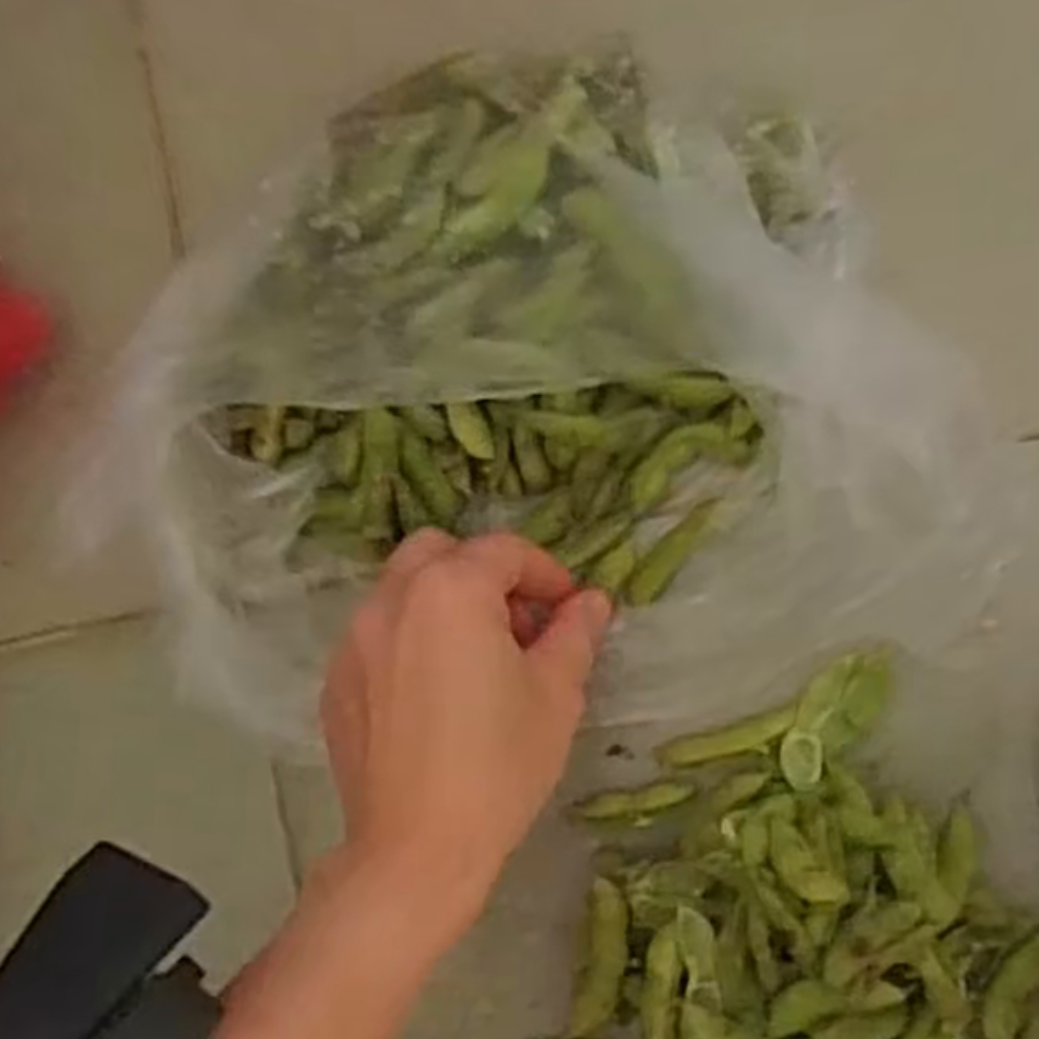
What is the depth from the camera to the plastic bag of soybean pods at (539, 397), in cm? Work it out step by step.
Edges: (71, 497), (1012, 497)
Physical size parallel to the image plane ≈ 29.1 cm
Size in pixels = 1012 - 71 = 941 px
Focal length ≈ 1350 px
Distance from the camera = focal length × physical size / size in pixels = 1350 × 29.1 / 941 = 41.7 cm
